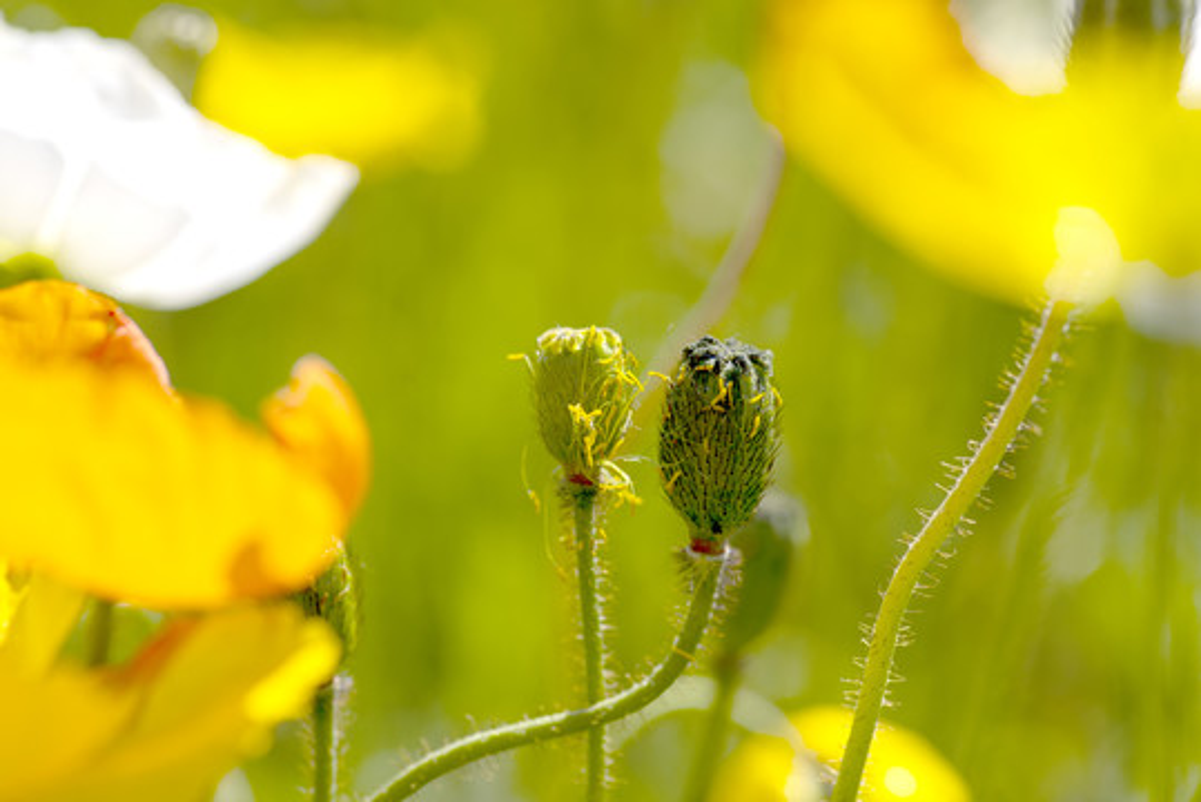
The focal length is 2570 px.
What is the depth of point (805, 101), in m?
0.234
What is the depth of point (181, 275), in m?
0.250
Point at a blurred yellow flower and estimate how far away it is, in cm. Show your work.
Position in the image: (344, 94)
Edges: (199, 74), (477, 114)
Size in pixels = sqrt((477 - 199)^2 + (114 - 74)^2) = 281 px
Actual size: about 5.1 cm
Distance = focal length * actual size / size in pixels = 2570 * 5.1 / 281 = 46.6 cm
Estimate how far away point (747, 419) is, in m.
0.186
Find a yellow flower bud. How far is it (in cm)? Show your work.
Position in the image: (582, 397)
Edges: (582, 330), (584, 484)
Size in pixels = sqrt((584 - 582)^2 + (484 - 330)^2) = 154 px
Actual size: about 1.1 cm
Distance = focal length * actual size / size in pixels = 2570 * 1.1 / 154 = 18.4 cm
